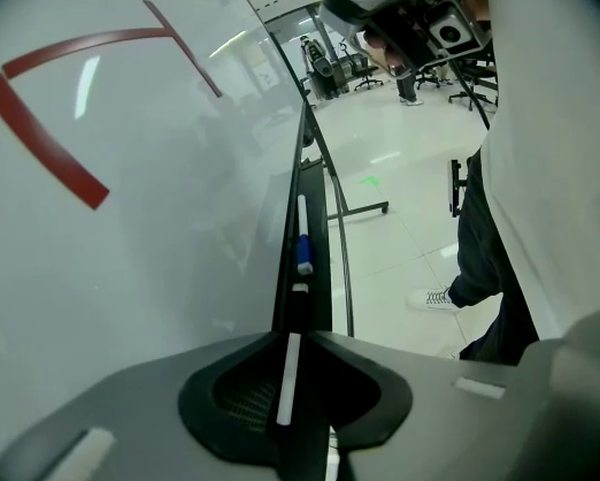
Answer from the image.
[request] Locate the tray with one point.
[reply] column 314, row 211
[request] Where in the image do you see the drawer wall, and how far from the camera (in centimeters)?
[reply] I don't see the drawer wall anywhere in the frame.
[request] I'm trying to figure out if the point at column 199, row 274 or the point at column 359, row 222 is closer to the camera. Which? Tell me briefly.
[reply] The point at column 199, row 274 is nearer.
